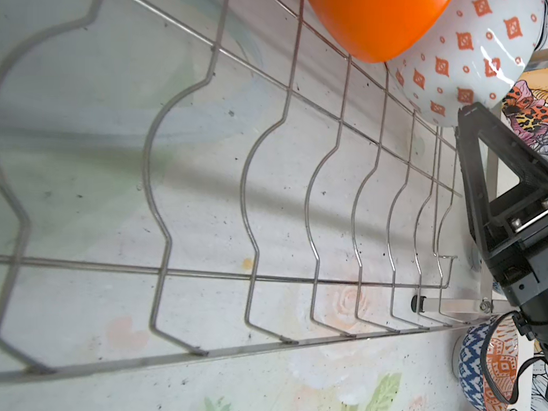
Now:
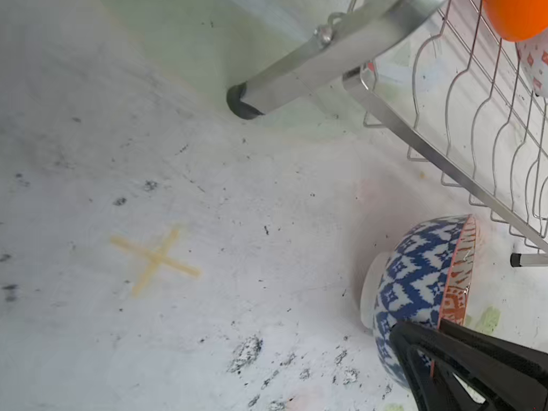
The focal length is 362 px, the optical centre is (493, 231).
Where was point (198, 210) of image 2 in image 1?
out of view
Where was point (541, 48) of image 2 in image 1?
[412, 65]
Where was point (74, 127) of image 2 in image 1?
out of view
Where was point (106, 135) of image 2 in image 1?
out of view
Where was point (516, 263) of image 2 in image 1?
[419, 308]
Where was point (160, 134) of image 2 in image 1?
out of view
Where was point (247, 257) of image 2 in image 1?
out of view
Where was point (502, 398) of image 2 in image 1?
moved
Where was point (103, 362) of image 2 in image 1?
out of view
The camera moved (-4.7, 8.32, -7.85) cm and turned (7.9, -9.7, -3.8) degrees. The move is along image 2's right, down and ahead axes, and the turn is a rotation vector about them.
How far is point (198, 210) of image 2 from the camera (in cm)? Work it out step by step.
Match in image 1: out of view, so can't triangulate
Estimated depth ≈ 17.1 cm
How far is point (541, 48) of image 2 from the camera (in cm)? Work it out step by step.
Match in image 1: (412, 65)
Lens distortion: small, but non-square pixels can throw off triangulation
Estimated depth ≈ 30.7 cm
